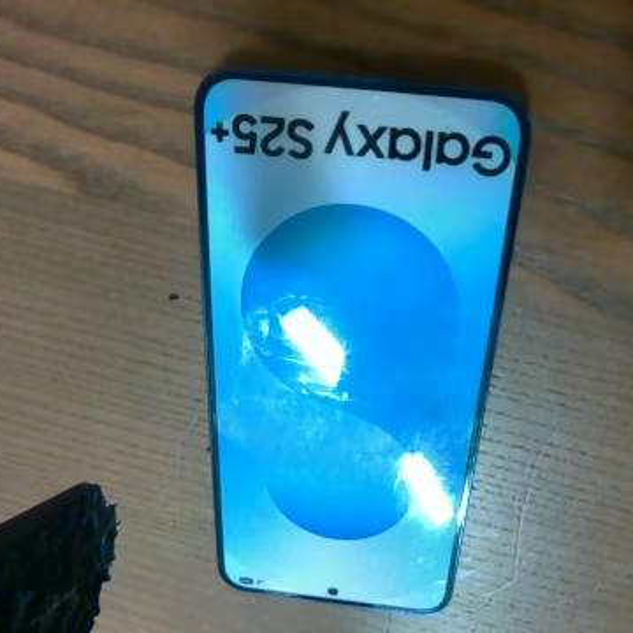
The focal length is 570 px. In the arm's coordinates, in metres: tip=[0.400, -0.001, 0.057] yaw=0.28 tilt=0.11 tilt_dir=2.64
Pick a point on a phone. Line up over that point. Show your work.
Phone: pixel (359, 169)
Where the gripper would land: (400, 364)
Error right in the picture: about -0.011 m
Error up in the picture: about 0.050 m
Picture right, in the arm's axes = (cos(yaw), sin(yaw)) = (cos(0.28), sin(0.28)) = (0.961, 0.276)
Picture up, in the arm's axes = (-sin(yaw), cos(yaw)) = (-0.276, 0.961)
Move = error right * picture right + error up * picture up = -0.011 * (0.961, 0.276) + 0.050 * (-0.276, 0.961) = (-0.024, 0.045) m
New position = tip + move = (0.400, -0.001) + (-0.024, 0.045) = (0.376, 0.044) m
Distance to move = sqrt((-0.024)^2 + 0.045^2) = 0.051 m
Lined up before moving (within 0.02 m)? 0.051 >= 0.02, so no
